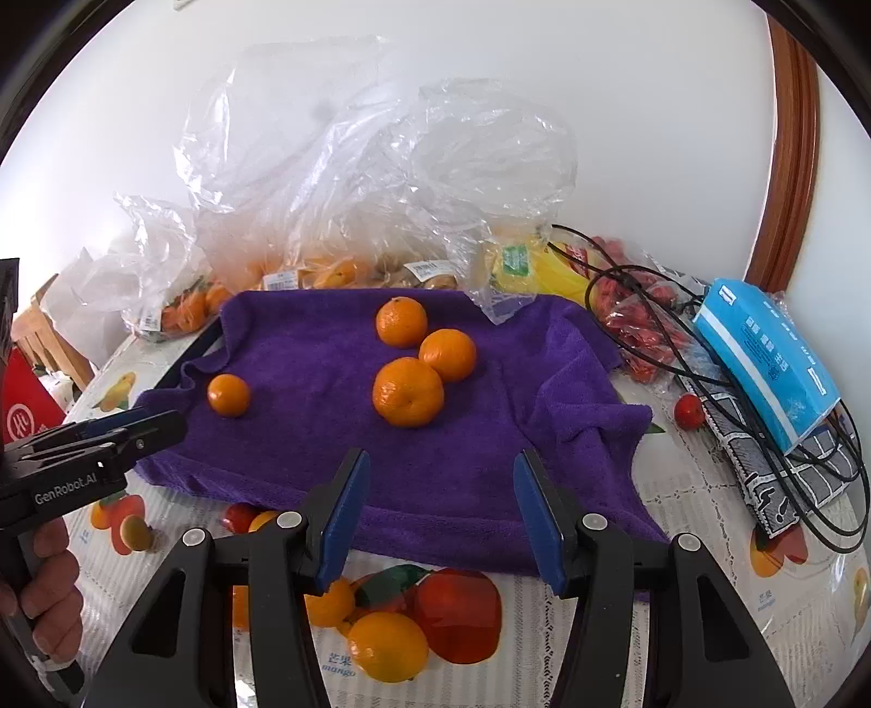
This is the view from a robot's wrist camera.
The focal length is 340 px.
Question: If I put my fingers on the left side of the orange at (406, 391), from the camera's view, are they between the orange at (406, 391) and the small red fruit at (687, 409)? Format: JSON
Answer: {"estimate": "no"}

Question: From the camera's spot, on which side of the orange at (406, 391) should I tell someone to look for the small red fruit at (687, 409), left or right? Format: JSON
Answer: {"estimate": "right"}

